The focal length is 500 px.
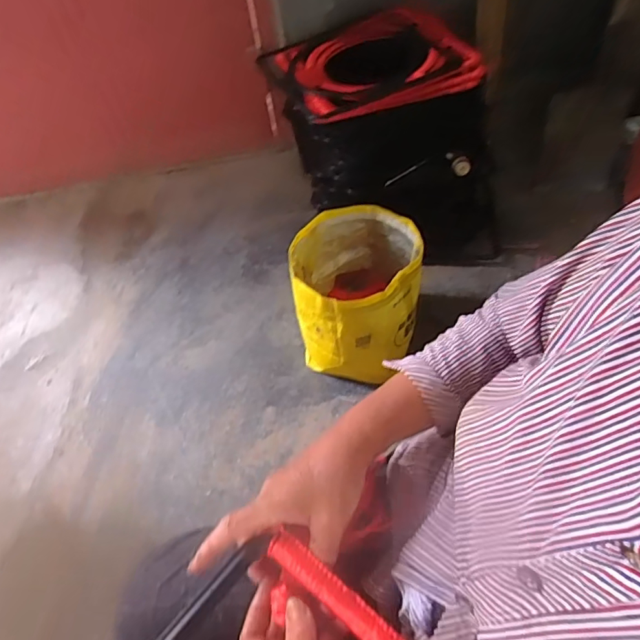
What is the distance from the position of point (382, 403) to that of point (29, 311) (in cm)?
108.2

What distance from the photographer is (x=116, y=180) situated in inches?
54.08

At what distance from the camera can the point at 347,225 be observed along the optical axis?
961 mm

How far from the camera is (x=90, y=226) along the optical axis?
1370 mm

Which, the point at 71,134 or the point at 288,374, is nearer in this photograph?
the point at 288,374

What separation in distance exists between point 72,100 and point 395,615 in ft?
4.74

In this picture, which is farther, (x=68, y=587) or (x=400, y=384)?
(x=68, y=587)

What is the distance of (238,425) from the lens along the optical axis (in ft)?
3.15

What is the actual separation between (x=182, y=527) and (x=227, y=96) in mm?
1061

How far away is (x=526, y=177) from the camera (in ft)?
3.93

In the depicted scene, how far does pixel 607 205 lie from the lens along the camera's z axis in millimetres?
1244

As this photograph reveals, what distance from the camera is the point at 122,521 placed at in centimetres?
88.5

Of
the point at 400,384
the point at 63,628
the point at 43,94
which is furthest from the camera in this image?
the point at 43,94

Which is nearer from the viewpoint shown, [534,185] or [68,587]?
[68,587]

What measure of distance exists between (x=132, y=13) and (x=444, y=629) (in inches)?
52.13

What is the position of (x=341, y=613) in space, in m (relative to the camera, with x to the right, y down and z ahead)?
(0.016, 0.228, 0.386)

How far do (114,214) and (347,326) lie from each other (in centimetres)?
88.6

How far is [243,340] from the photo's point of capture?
1.08 m

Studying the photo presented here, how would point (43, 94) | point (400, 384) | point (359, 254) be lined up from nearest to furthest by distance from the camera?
point (400, 384)
point (359, 254)
point (43, 94)

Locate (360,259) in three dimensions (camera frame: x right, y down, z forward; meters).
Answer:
(0.084, -0.126, 1.036)

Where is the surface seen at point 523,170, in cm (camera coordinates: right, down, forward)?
(48.5, -35.6, 118.2)

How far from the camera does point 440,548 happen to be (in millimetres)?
392

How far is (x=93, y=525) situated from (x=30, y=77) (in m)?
1.11
